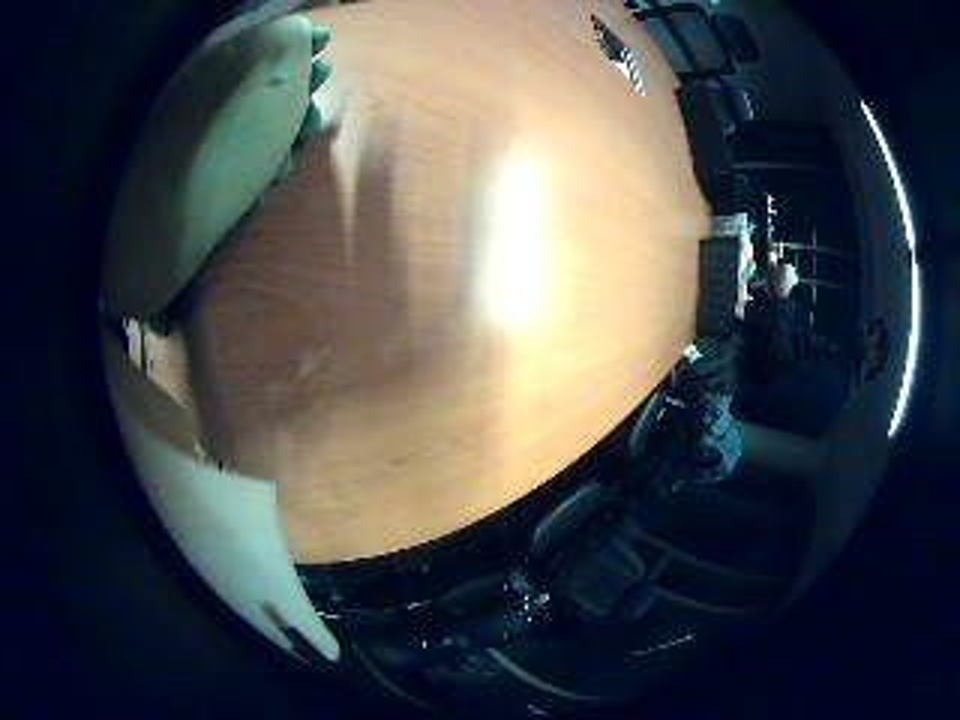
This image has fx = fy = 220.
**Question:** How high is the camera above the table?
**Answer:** 12.8 cm

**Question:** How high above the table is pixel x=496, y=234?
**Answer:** 0.0 cm

